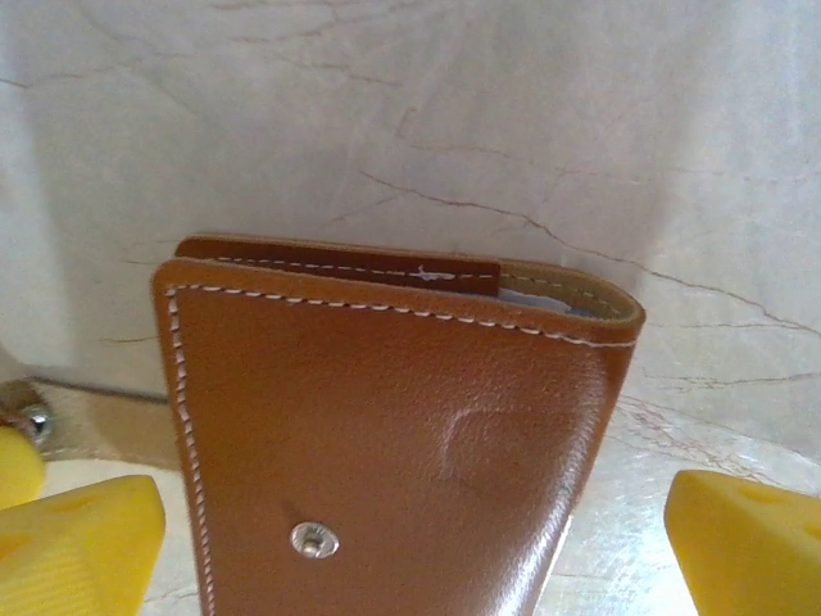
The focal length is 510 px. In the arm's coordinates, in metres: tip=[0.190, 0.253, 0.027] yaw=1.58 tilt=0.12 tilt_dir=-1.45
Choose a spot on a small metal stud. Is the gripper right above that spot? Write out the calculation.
Small metal stud: pixel (314, 540)
Going straight down, the gripper lands at: (412, 499)
Error right in the picture ≈ -0.019 m
Error up in the picture ≈ -0.009 m
Picture right, in the arm's axes = (cos(yaw), sin(yaw)) = (cos(1.58), sin(1.58)) = (-0.009, 1.000)
Picture up, in the arm's axes = (-sin(yaw), cos(yaw)) = (-1.000, -0.009)
Move = error right * picture right + error up * picture up = -0.019 * (-0.009, 1.000) + (-0.009) * (-1.000, -0.009) = (0.009, -0.019) m
New position = tip + move = (0.190, 0.253) + (0.009, -0.019) = (0.199, 0.234) m
Length of the move = sqrt(0.009^2 + (-0.019)^2) = 0.021 m
Lined up (within 0.02 m)? 0.021 >= 0.02, so no
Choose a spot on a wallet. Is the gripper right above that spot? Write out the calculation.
Wallet: pixel (385, 412)
Going straight down, the gripper lands at: (412, 499)
Error right in the picture ≈ -0.004 m
Error up in the picture ≈ 0.023 m
Picture right, in the arm's axes = (cos(yaw), sin(yaw)) = (cos(1.58), sin(1.58)) = (-0.009, 1.000)
Picture up, in the arm's axes = (-sin(yaw), cos(yaw)) = (-1.000, -0.009)
Move = error right * picture right + error up * picture up = -0.004 * (-0.009, 1.000) + 0.023 * (-1.000, -0.009) = (-0.023, -0.004) m
New position = tip + move = (0.190, 0.253) + (-0.023, -0.004) = (0.167, 0.249) m
Length of the move = sqrt((-0.023)^2 + (-0.004)^2) = 0.023 m
Lined up (within 0.02 m)? 0.023 >= 0.02, so no
